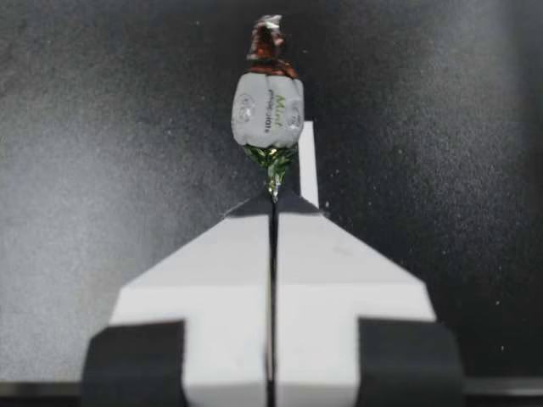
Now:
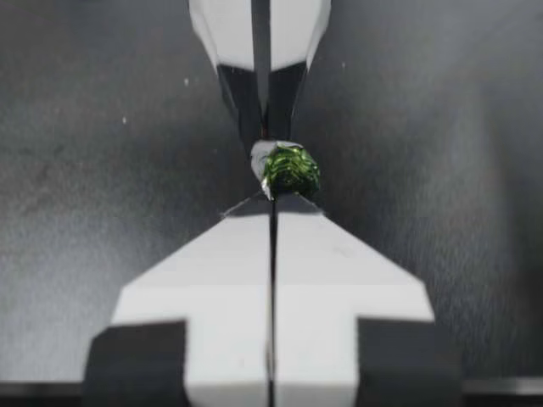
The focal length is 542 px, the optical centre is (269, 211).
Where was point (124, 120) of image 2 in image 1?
out of view
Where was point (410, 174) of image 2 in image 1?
[414, 46]
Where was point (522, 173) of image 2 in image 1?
[539, 42]
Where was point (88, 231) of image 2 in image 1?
[63, 118]
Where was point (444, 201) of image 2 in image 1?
[451, 76]
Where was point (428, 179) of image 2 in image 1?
[435, 51]
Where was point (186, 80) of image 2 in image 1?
out of view
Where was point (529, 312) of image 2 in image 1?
[536, 194]
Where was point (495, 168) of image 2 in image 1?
[509, 37]
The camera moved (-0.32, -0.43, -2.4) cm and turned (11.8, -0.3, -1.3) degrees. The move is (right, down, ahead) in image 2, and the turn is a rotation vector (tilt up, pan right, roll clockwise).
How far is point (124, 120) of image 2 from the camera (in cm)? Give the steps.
Same point in image 1: out of view, so can't triangulate
Estimated depth ≈ 41.3 cm
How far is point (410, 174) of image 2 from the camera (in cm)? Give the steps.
Same point in image 1: (414, 46)
Lens distortion: small
Without the rotation = (414, 46) rotated by (-11.8, 0.3, 1.3) degrees = (414, 165)
Parallax in y = 165 − 174 = -9 px, too small to triangulate
Estimated depth ≈ 36.8 cm
